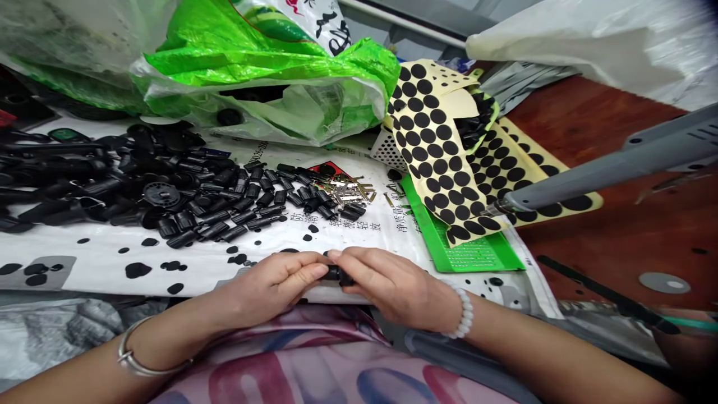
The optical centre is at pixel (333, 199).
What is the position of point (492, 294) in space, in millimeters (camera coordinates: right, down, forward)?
(252, 199, 277)

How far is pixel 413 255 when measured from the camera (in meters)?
0.284

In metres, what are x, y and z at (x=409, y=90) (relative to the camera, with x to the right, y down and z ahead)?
(0.147, -0.286, 0.340)

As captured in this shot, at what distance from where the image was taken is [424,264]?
28.0 centimetres

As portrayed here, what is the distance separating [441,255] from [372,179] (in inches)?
8.82

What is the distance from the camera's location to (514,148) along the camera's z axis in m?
0.343

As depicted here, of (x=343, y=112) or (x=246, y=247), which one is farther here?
(x=343, y=112)

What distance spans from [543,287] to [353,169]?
1.345 ft

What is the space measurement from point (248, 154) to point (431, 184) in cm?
36.4

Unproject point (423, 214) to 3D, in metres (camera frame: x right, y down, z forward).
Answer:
(0.161, 0.032, 0.311)

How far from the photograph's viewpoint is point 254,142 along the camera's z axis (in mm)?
363

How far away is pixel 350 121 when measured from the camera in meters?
0.271

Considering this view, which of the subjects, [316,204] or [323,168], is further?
[323,168]

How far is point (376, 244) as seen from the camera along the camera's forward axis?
11.02 inches

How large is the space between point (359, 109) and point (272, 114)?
0.158 meters

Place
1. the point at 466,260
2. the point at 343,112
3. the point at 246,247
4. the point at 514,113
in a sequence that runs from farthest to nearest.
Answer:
1. the point at 514,113
2. the point at 466,260
3. the point at 343,112
4. the point at 246,247

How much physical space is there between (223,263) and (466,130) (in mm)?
524

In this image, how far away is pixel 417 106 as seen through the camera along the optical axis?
0.339 meters

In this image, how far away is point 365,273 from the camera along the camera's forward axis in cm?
14.9

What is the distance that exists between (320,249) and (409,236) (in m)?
0.163

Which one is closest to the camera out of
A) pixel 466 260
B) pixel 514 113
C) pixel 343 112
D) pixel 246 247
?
pixel 246 247

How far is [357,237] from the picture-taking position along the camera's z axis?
0.281 meters

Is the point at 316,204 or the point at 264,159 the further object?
the point at 264,159
